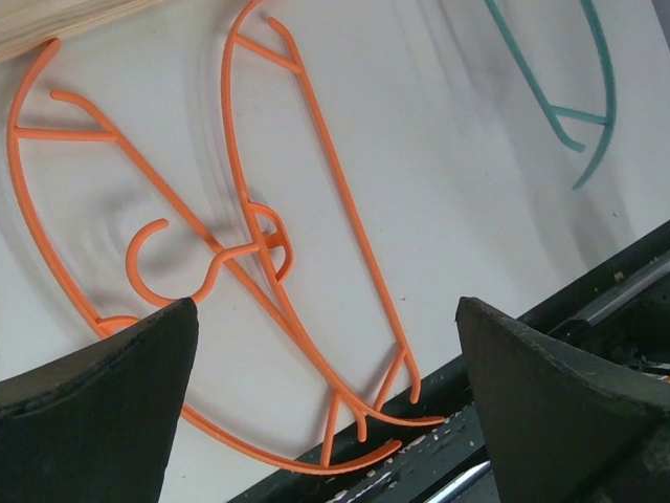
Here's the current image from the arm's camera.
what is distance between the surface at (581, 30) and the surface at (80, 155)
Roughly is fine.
About 0.54 metres.
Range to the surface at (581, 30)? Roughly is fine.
Around 0.52 metres.
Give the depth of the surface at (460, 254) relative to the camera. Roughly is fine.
Roughly 0.42 metres.
